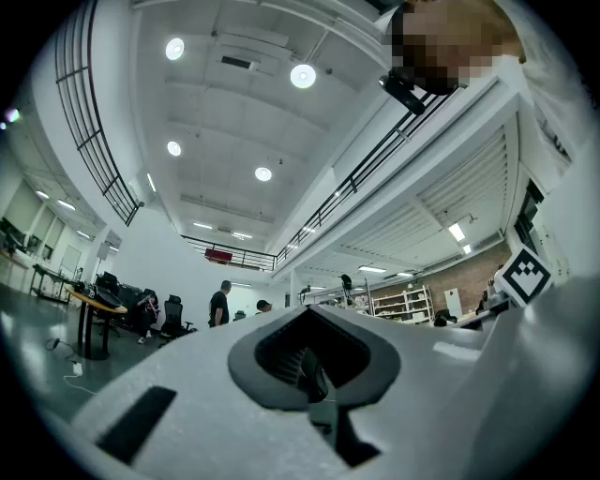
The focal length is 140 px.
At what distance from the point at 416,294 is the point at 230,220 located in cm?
1039.1

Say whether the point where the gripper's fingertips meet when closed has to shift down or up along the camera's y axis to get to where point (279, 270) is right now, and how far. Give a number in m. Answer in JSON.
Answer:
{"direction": "down", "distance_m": 1.144}

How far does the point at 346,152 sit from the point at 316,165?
1.170 meters

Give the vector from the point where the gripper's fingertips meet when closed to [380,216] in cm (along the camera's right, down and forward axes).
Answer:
(117.2, -40.0, 190.5)

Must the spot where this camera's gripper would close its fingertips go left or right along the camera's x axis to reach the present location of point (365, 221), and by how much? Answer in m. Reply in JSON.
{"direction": "right", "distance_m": 0.972}

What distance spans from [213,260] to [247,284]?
184.6cm

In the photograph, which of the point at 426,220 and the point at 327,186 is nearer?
the point at 426,220

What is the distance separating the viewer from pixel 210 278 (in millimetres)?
3737

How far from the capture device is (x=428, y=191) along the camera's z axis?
1.625 meters

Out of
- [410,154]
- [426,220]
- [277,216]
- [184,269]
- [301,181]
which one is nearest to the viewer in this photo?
[410,154]

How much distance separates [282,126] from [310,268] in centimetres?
485.4

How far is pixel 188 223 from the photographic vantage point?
7.605 m

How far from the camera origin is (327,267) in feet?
15.824

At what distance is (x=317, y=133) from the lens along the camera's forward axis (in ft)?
13.162

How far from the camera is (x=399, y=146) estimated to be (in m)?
1.866

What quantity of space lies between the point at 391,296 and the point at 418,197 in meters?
5.994

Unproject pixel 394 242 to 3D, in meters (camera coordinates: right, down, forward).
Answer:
(2.280, 0.098, 3.211)

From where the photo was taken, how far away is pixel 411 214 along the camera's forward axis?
2243mm

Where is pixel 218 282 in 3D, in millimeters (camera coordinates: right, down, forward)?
(-2575, 1347, 3823)

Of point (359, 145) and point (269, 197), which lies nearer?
point (359, 145)

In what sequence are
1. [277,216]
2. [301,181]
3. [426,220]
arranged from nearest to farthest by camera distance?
[426,220] → [301,181] → [277,216]

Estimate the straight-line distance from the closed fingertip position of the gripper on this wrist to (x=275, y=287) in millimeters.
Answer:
6971

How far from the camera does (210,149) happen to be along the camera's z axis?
4142 mm

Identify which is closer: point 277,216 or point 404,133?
point 404,133

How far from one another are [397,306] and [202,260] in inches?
323.58

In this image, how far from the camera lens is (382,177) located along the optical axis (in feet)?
5.792

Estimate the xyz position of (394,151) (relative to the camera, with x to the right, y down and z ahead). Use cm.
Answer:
(156.1, -150.6, 196.7)
